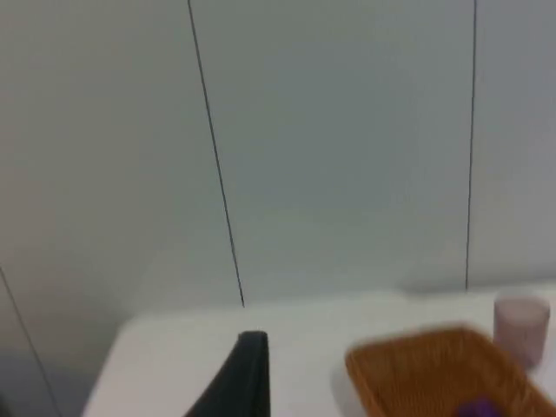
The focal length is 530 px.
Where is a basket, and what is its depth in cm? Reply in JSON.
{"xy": [426, 373], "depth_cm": 74.7}
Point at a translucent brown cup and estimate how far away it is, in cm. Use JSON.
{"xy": [522, 317], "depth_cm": 74.4}
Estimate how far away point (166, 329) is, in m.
0.925
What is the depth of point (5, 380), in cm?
100.2
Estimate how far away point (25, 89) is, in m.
0.779
